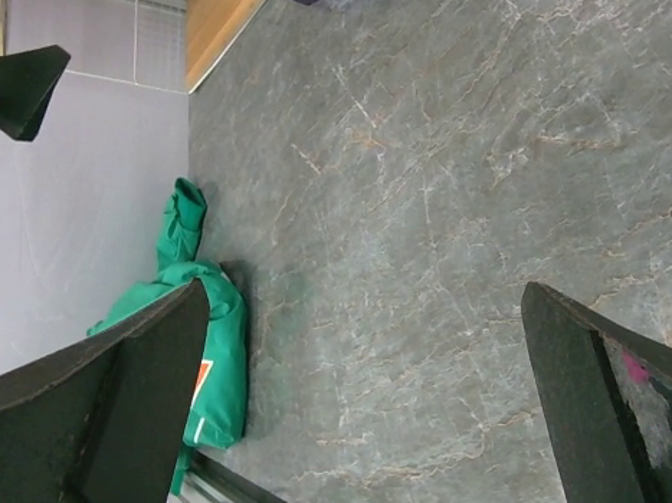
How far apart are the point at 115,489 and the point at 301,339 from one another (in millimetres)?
414

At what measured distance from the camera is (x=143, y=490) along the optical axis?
112 millimetres

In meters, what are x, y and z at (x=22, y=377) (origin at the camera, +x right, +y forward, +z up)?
(-0.049, 0.091, -0.019)

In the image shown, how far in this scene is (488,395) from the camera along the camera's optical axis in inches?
12.44

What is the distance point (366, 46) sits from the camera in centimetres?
43.3

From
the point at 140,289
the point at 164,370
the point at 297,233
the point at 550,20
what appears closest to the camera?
the point at 164,370

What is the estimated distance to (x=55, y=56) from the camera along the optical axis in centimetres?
40.9

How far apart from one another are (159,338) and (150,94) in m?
0.845

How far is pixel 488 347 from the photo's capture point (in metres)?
0.316

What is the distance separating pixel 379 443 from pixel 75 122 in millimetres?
669

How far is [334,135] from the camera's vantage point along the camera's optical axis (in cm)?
47.2

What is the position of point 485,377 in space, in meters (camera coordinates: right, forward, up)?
(0.085, 0.318, -0.071)

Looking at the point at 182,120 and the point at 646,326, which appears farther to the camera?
the point at 182,120

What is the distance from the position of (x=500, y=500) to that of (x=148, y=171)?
0.723m

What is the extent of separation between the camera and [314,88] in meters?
0.506

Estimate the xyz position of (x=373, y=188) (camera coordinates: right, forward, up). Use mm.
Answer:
(28, 419, 47)

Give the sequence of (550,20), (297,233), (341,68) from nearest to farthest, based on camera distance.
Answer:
(550,20), (341,68), (297,233)

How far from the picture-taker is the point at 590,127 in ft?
0.853

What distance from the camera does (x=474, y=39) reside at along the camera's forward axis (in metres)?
0.329

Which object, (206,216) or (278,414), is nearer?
(278,414)

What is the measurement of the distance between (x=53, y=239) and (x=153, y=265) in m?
0.138

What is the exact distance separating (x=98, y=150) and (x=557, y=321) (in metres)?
0.836

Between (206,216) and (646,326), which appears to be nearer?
(646,326)
